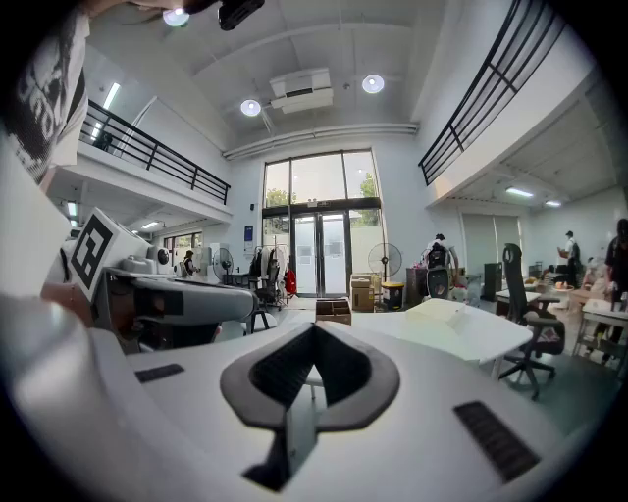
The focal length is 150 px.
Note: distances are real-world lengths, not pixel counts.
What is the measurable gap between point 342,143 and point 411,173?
2152 millimetres

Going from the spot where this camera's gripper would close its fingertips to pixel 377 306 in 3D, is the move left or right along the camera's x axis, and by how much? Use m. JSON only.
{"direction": "right", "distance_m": 1.329}

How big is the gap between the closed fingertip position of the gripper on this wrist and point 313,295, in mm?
3999

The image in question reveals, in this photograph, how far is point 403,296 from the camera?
3.058 metres

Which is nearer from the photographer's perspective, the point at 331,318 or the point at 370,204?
the point at 331,318

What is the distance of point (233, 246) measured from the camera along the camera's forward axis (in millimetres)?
4140

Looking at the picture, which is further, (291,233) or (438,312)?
(291,233)

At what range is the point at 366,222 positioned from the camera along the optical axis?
3847mm

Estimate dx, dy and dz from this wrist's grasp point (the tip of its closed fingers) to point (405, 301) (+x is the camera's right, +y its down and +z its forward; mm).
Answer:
(2142, 1219, 2869)

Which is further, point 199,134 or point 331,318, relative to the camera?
point 199,134

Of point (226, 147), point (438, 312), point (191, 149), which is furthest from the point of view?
point (226, 147)

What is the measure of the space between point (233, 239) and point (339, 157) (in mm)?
4122

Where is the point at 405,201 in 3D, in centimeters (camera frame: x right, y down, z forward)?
(240.0, -117.6, 338.8)

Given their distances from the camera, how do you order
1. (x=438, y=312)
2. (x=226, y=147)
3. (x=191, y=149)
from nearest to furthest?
(x=438, y=312)
(x=191, y=149)
(x=226, y=147)

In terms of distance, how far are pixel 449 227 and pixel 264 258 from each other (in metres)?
4.957

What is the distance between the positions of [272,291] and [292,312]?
62.6 centimetres

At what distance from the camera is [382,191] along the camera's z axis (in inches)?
140.11

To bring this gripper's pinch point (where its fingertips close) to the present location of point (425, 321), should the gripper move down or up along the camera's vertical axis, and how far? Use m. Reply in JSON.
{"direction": "down", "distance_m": 0.337}

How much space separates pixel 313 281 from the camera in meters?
3.945

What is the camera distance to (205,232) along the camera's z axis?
14.552 ft

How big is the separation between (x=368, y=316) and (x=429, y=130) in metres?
4.659

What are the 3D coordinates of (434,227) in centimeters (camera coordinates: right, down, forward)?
(312.0, -48.3, 317.6)

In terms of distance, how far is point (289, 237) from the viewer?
412.6 cm

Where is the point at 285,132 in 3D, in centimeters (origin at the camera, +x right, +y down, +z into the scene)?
(-90.4, -363.6, 398.3)

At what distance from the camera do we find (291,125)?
156.38 inches

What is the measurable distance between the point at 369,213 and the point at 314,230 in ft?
5.227

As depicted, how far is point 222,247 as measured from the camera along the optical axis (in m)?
3.951
